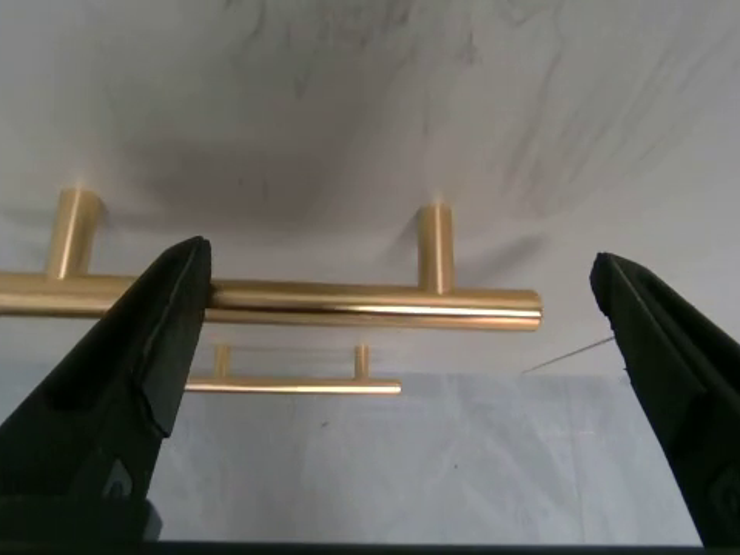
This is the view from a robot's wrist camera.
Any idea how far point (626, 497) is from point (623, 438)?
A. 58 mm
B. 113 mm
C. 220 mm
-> A
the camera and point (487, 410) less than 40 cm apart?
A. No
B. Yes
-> A
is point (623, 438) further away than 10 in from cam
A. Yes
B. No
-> A
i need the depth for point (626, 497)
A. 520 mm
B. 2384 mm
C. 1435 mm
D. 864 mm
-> A
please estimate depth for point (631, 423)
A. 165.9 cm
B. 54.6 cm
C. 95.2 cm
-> B
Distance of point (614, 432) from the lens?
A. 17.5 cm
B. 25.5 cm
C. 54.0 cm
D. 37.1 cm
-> C
